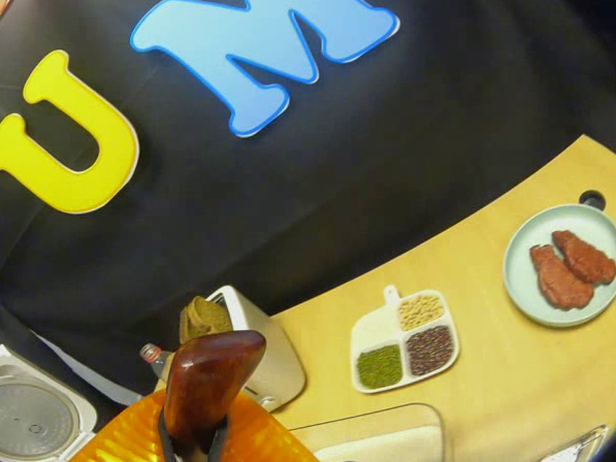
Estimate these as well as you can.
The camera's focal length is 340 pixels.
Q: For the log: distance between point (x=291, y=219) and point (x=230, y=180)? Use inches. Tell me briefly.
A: Just about 5.2 inches.
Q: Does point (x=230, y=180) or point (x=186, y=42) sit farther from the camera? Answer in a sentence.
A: I'd go with point (x=230, y=180).
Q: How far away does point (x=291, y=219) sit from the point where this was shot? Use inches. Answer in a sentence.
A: The depth is 23.3 inches.
